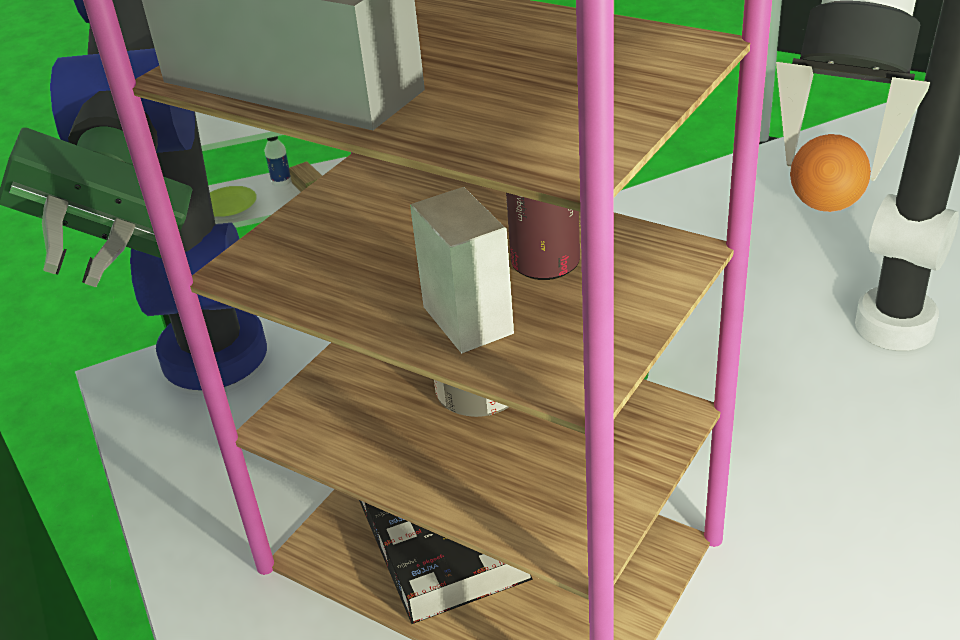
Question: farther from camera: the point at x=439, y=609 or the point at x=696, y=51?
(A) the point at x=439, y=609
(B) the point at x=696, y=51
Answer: (A) the point at x=439, y=609

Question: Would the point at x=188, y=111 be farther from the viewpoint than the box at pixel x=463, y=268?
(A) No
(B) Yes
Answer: (B) Yes

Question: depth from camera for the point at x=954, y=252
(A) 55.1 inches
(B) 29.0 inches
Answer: (A) 55.1 inches

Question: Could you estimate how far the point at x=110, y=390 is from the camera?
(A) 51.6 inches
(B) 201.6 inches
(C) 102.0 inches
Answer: (A) 51.6 inches

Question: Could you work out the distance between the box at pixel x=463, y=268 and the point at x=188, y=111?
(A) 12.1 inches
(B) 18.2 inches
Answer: (B) 18.2 inches

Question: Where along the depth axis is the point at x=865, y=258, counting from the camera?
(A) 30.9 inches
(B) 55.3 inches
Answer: (B) 55.3 inches

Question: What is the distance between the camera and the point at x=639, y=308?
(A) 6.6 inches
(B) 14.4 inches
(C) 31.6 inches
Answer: (C) 31.6 inches

